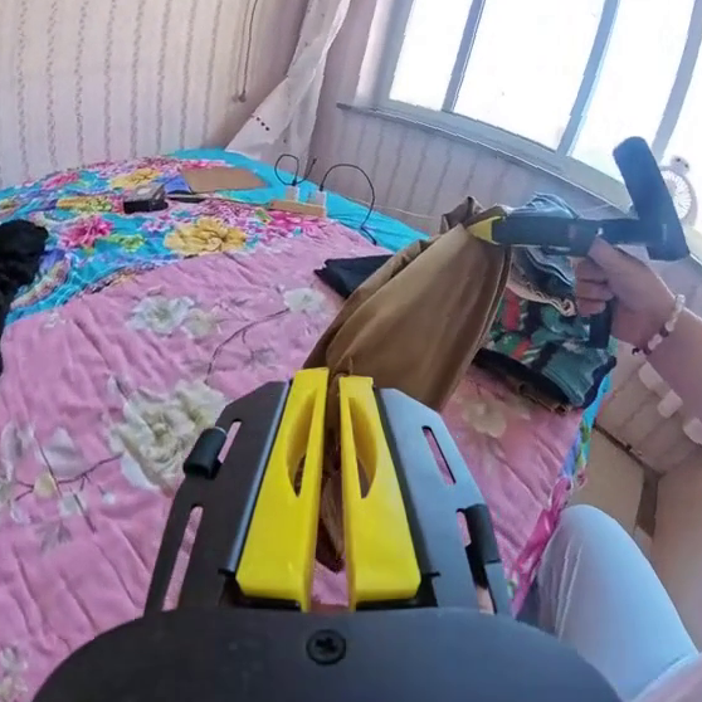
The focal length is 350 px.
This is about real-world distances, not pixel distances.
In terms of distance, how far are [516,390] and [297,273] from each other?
1.683ft

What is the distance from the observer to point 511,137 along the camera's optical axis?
137.2 cm

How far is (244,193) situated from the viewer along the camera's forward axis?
1.143m

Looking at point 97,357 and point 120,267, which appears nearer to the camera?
point 97,357

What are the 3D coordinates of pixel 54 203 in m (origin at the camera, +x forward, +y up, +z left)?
(0.872, 0.508, 0.978)

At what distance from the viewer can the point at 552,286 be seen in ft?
1.620

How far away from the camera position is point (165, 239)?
79.3 centimetres

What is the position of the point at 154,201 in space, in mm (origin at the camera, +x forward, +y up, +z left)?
(899, 445, 575)

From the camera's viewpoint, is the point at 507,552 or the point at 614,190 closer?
the point at 507,552

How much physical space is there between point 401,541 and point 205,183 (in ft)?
4.524

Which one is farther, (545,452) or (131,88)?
(131,88)

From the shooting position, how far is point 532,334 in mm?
530

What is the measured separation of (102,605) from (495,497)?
0.494 m

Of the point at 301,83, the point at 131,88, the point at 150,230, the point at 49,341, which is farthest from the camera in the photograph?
the point at 301,83

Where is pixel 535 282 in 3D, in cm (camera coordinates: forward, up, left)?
(51.7, 11.1, -29.3)

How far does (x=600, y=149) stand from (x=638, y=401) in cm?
111.2

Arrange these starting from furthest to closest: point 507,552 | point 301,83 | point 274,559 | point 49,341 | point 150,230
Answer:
point 301,83
point 150,230
point 49,341
point 507,552
point 274,559

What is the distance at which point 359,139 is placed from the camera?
1.704 meters

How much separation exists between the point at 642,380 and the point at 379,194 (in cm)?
152.2

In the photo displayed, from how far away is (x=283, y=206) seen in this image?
3.533 ft

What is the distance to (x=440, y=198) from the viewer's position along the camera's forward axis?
1567 mm

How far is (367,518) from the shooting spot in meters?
0.071

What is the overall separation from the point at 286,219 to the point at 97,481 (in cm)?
88.6
